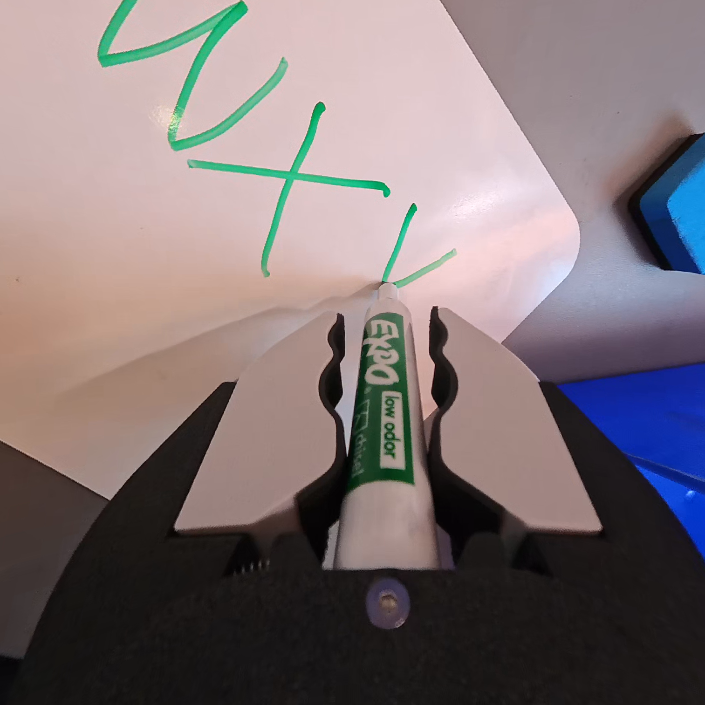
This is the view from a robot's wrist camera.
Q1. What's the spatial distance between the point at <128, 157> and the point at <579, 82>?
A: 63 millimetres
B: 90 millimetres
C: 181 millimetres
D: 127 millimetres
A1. C

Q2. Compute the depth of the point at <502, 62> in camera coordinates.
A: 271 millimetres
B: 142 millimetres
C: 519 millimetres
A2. B

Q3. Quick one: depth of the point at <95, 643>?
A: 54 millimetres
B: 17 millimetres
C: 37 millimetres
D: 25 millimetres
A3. A

